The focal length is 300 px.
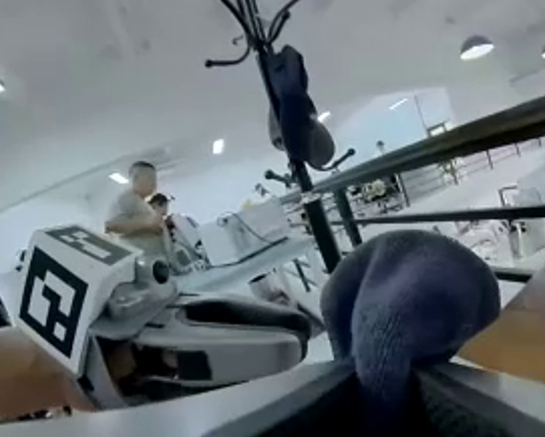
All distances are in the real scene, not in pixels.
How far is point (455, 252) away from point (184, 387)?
0.651ft

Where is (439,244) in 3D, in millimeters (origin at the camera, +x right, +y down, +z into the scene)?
(58, 10, 96)

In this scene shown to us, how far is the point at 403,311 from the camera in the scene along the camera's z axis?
90 millimetres

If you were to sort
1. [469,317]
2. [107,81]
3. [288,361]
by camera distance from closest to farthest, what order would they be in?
1. [469,317]
2. [288,361]
3. [107,81]

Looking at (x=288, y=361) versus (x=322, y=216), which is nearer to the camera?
(x=288, y=361)

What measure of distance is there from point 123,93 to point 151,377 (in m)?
5.590

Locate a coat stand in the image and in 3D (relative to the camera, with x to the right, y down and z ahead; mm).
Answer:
[262, 55], at (-44, -410, 743)

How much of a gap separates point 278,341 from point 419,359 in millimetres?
117

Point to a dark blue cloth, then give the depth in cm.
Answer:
(409, 293), 9.2 cm

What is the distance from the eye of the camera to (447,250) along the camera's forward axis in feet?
0.309

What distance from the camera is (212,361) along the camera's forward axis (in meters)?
0.192

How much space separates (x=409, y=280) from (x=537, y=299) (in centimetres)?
38.7

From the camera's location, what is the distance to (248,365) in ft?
0.624

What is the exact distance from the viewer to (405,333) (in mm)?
88

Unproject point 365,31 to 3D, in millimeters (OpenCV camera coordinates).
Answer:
(1522, -3536, 4979)

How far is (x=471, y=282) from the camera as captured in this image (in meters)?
0.088

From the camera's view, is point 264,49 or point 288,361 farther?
point 264,49

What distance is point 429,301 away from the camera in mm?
89

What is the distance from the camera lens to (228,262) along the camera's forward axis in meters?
1.927
